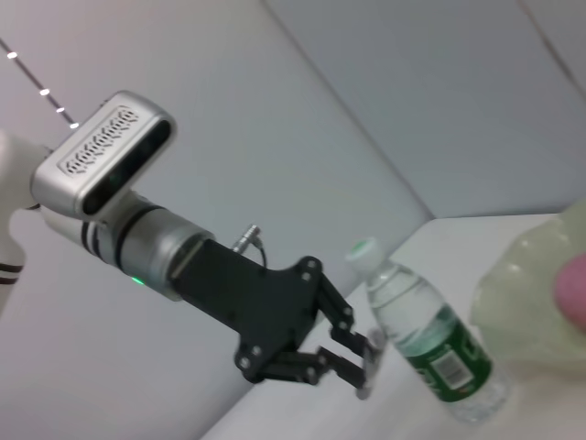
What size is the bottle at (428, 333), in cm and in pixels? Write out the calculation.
Actual size ≈ 18.1 cm
Edges: (355, 245), (494, 412)
Apparent size = √((494 − 355)² + (412 − 245)²) = 217 px
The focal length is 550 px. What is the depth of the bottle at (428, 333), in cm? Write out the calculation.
Depth = focal length × actual size ÷ apparent size = 550 × 18.1 ÷ 217 = 45.9 cm
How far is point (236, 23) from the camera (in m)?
0.878
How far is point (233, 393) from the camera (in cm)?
88.4
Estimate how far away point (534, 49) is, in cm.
55.9
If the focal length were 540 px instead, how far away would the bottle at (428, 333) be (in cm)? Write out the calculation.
Depth = focal length × actual size ÷ apparent size = 540 × 18.1 ÷ 217 = 45.0 cm
